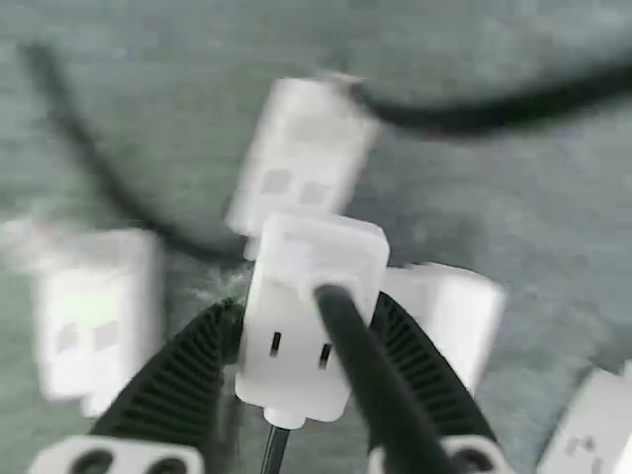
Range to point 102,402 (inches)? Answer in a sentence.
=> The estimated depth of point 102,402 from the camera is 5.7 in.
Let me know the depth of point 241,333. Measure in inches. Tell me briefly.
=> Point 241,333 sits 4.4 in from the camera.
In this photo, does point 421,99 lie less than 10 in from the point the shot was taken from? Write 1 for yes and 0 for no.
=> 1
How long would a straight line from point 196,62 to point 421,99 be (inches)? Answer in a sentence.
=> The real-world distance between point 196,62 and point 421,99 is approximately 3.1 in.
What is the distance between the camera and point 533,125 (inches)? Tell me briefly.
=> Point 533,125 lies at roughly 6.3 in from the camera.
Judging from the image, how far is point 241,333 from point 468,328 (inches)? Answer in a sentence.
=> Point 468,328 lies at a distance from point 241,333 of about 3.1 in.
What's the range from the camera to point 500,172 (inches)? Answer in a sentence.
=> The distance from the camera to point 500,172 comes out to 6.4 in.
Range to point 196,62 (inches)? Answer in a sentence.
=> From the viewpoint of this photo, point 196,62 is 6.1 in away.
